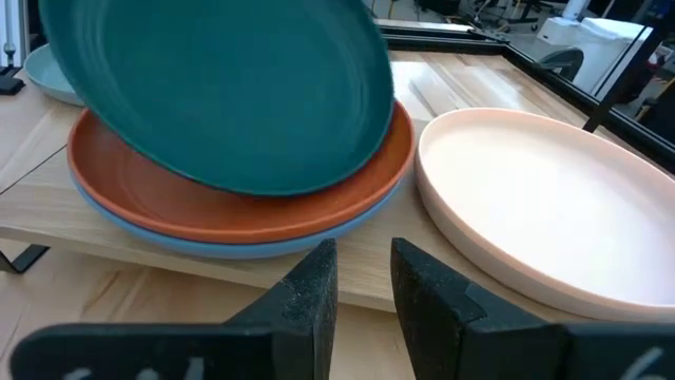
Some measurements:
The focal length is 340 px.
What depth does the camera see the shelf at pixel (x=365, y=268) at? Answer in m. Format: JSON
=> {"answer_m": 0.184}
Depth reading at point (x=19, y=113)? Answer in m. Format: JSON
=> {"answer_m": 0.319}
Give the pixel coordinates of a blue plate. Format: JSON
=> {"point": [232, 251]}
